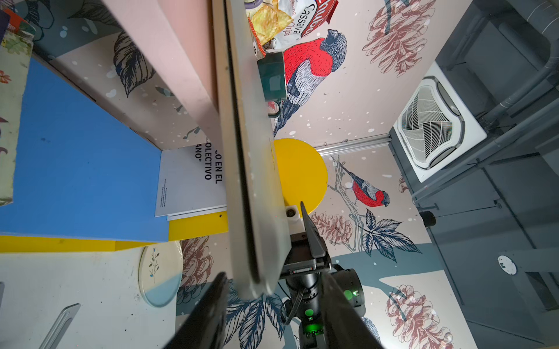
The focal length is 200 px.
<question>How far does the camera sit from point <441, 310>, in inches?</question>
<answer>25.2</answer>
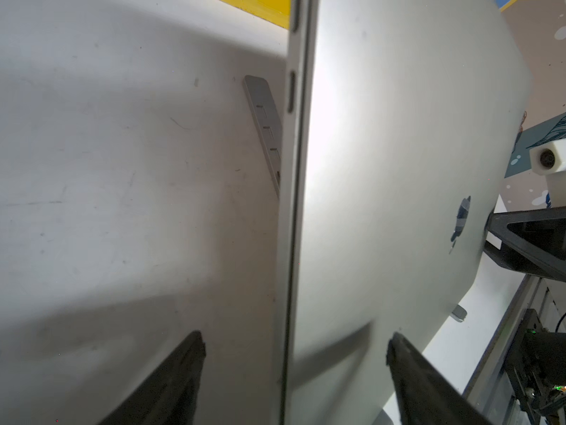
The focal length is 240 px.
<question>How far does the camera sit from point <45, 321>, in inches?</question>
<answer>3.8</answer>
